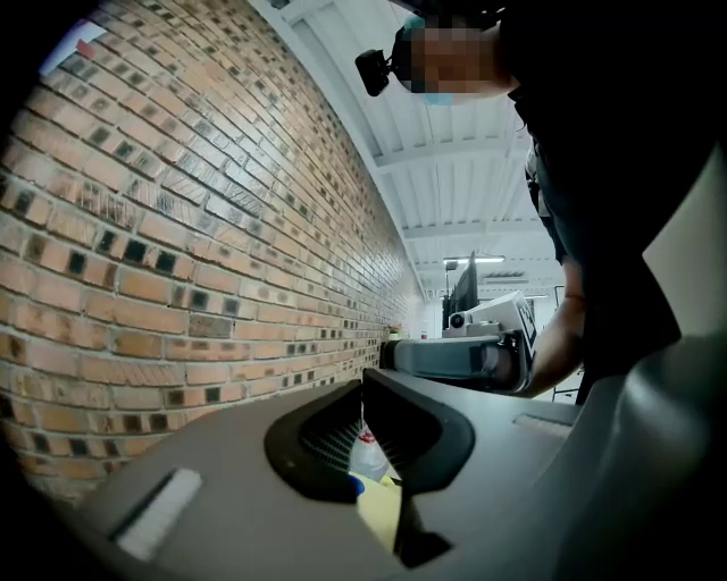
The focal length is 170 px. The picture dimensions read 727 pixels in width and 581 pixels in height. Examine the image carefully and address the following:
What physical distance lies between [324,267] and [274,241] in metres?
0.282

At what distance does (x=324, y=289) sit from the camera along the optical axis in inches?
30.50

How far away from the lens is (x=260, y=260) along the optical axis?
48.6 centimetres

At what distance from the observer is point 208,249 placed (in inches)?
13.31

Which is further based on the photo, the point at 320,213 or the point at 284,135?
the point at 320,213

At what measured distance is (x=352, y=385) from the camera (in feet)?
0.331

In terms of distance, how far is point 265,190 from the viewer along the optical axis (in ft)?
1.572

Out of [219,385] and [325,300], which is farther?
[325,300]

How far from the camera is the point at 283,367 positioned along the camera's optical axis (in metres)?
0.540

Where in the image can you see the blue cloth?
(357, 485)

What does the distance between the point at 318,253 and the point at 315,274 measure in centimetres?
9.5

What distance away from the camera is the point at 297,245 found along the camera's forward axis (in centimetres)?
62.8

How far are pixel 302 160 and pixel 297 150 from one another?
0.050m

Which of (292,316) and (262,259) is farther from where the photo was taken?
(292,316)

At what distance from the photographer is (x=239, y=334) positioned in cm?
41.0

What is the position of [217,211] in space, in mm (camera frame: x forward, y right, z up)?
(349, -387, 199)

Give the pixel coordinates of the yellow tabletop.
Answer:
(381, 511)

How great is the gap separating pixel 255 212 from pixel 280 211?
10.5cm

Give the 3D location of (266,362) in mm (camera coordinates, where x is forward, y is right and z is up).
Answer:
(479, -312, -243)
